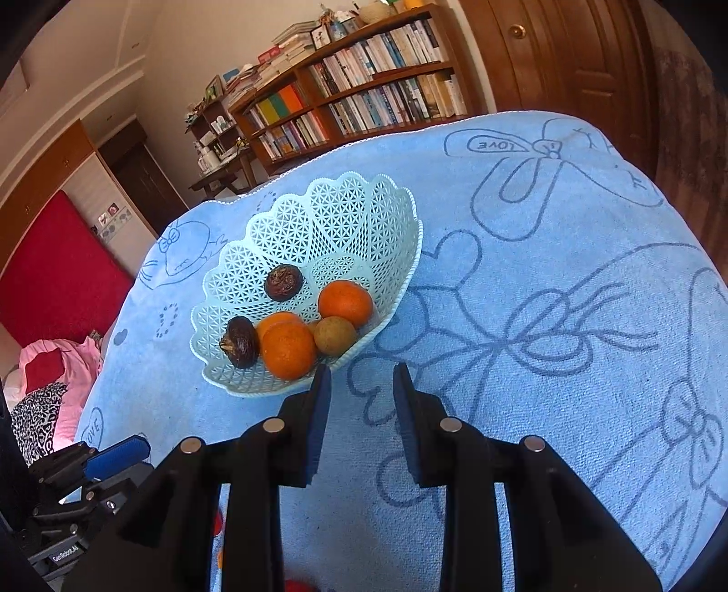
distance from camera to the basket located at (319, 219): 28 cm
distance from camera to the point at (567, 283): 16 cm
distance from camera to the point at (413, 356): 18 cm
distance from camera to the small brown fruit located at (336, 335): 17 cm
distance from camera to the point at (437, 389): 16 cm
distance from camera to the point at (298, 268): 26 cm
